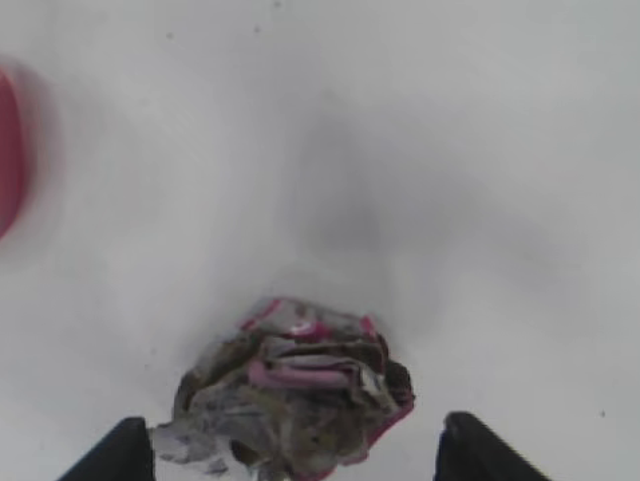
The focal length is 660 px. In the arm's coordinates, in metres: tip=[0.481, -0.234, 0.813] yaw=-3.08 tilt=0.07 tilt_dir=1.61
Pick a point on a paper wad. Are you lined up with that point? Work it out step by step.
Paper wad: at (285, 390)
Where the gripper would land: (290, 433)
Error right in the picture ≈ -0.001 m
Error up in the picture ≈ 0.006 m
Picture right, in the arm's axes = (cos(yaw), sin(yaw)) = (cos(-3.08), sin(-3.08)) = (-0.998, -0.062)
Picture up, in the arm's axes = (-sin(yaw), cos(yaw)) = (0.062, -0.998)
Move = error right × picture right + error up × picture up = -0.001 × (-0.998, -0.062) + 0.006 × (0.062, -0.998) = (0.001, -0.006) m
New position = tip + move = (0.481, -0.234) + (0.001, -0.006) = (0.482, -0.240) m
Length of the move = √(0.001² + (-0.006)²) = 0.006 m
Lined up (within 0.02 m)? 0.006 < 0.02, so yes
